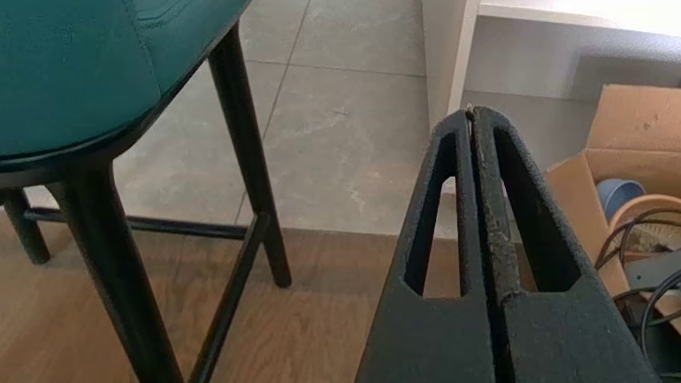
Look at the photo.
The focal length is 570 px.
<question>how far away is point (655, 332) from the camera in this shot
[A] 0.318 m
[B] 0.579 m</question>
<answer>B</answer>
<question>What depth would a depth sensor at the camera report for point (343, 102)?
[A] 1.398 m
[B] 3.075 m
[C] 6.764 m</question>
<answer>A</answer>
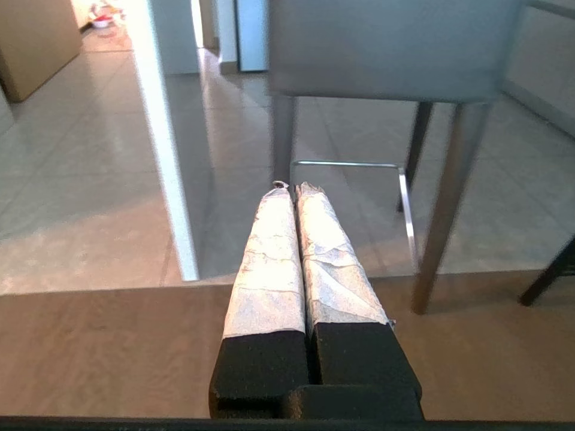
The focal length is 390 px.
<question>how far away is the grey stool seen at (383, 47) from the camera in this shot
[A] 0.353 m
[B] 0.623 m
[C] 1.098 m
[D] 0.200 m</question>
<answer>B</answer>
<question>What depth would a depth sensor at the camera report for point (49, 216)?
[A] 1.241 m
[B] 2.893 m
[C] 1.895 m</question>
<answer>A</answer>
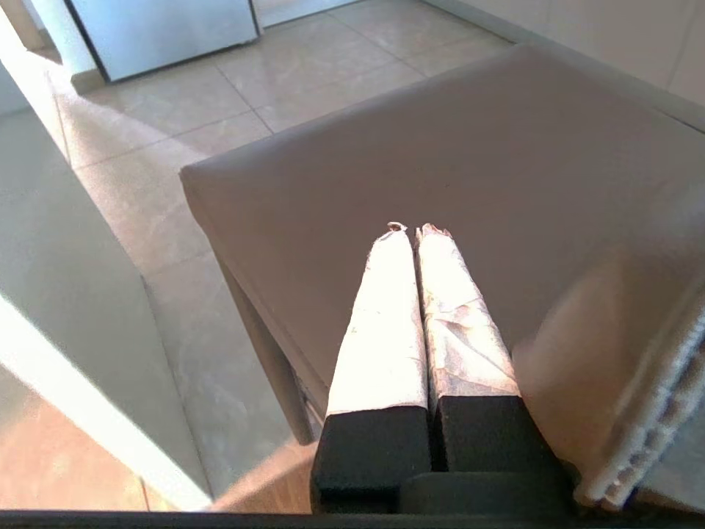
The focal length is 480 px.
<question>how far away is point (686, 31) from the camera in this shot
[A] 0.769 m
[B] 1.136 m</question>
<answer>B</answer>
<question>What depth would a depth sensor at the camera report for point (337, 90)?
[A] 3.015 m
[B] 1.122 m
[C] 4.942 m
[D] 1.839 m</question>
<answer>D</answer>
